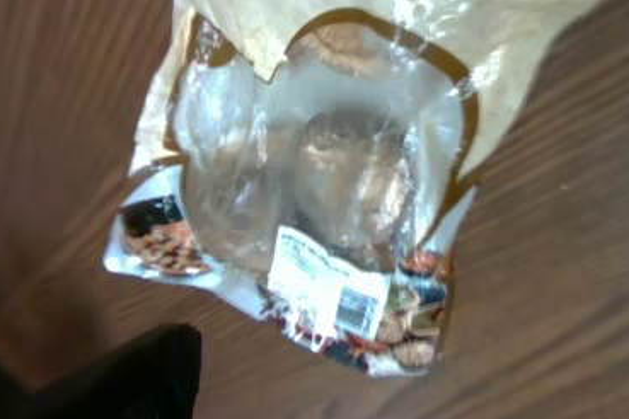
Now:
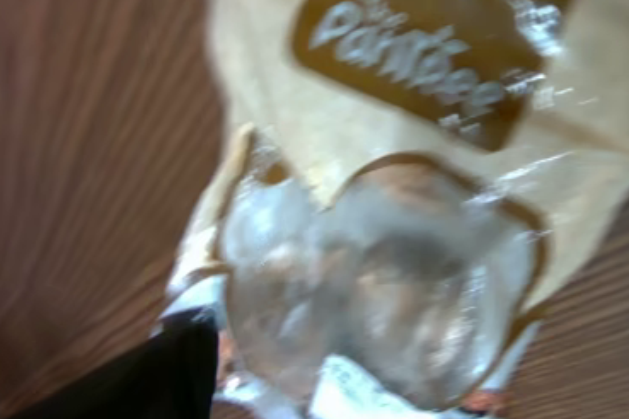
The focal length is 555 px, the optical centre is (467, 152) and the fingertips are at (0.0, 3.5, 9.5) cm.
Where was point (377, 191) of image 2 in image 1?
[312, 57]
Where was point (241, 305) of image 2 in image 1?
[196, 190]
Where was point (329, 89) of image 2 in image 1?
out of view
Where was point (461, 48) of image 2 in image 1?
out of view
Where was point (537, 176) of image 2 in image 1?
[460, 26]
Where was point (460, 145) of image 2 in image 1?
out of view
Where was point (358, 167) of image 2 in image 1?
[293, 33]
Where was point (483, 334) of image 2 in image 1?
[421, 195]
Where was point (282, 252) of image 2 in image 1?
[232, 135]
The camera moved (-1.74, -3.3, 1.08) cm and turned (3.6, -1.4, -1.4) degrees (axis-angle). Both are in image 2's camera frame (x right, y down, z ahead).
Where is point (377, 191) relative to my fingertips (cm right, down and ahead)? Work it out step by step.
Same point in image 1: (312, 57)
Lens distortion: small
With the camera's turn undone = (312, 57) rotated by (-3.6, 1.4, 1.4) degrees = (330, 90)
Shift in y = 90 - 191 = -101 px
Pixels from centre = 90 - 152 = -62 px
Depth = (focal length * move down - pixels from centre * move ahead) / shift = (555 * (-3.3) - (-62) * 1.08) / (-101) = (-1831.5 - (-66.96)) / (-101) = -1764.54 / (-101) = 17.5 cm
Right of the camera = (x - centre x) * depth / focal length = (377 - 467) * 17.5 / 555 = -2.8 cm
Down from the camera = (y - centre y) * depth / focal length = (191 - 152) * 17.5 / 555 = 1.2 cm
Offset = (right, down, depth) - fingertips = (-2.8, 1.2, 17.5) - (0.0, 3.5, 9.5) = (-2.8, -2.3, 8.0) cm
Is that point where the fingertips would close? no
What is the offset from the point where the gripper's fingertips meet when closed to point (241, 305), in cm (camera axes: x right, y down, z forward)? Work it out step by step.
Same point in image 1: (196, 190)
Lens distortion: small
With the camera's turn undone = (196, 190) rotated by (-3.6, 1.4, 1.4) degrees = (210, 218)
Shift in y = 218 - 305 = -87 px
Pixels from centre = 218 - 152 = 66 px
Depth = (focal length * move down - pixels from centre * move ahead) / shift = (555 * (-3.3) - 66 * 1.08) / (-87) = (-1831.5 - 71.28) / (-87) = -1902.78 / (-87) = 21.9 cm
Right of the camera = (x - centre x) * depth / focal length = (241 - 467) * 21.9 / 555 = -8.9 cm
Down from the camera = (y - centre y) * depth / focal length = (305 - 152) * 21.9 / 555 = 6.0 cm
Offset = (right, down, depth) - fingertips = (-8.9, 6.0, 21.9) - (0.0, 3.5, 9.5) = (-8.9, 2.5, 12.4) cm
Is that point where the fingertips would close? no
